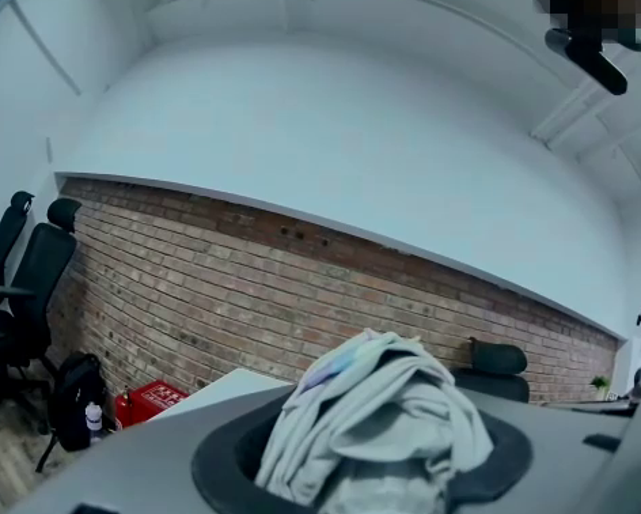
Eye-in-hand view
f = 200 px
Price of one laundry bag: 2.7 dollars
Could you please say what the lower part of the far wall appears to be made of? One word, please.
Brick

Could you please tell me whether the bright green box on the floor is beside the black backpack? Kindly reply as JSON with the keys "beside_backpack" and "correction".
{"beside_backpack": true, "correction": "The box on the floor beside the backpack is red, not green."}

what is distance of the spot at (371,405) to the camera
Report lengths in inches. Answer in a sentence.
I'd estimate 2.5 in.

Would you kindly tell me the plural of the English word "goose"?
Geese

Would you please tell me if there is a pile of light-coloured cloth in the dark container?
Yes, there is.

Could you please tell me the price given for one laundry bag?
2.7 dollars

